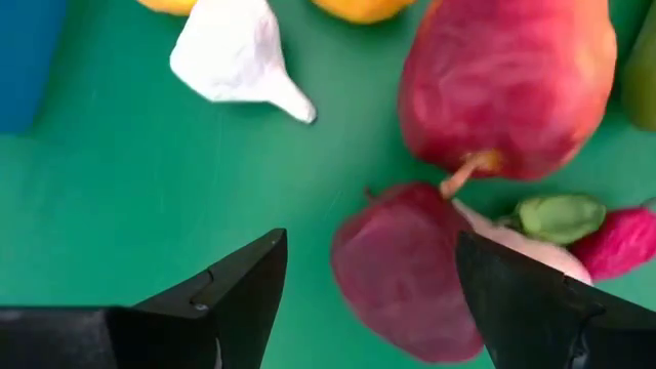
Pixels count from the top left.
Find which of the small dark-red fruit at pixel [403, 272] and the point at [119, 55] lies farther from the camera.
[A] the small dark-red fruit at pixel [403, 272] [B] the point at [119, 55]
B
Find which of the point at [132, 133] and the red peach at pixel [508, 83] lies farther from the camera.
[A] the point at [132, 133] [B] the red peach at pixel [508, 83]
A
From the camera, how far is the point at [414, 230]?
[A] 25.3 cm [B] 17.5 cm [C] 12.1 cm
C
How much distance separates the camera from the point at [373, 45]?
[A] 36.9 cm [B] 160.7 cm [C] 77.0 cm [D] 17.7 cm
D
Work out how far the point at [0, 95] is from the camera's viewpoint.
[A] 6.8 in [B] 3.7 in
A
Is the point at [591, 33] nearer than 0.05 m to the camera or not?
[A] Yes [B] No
B
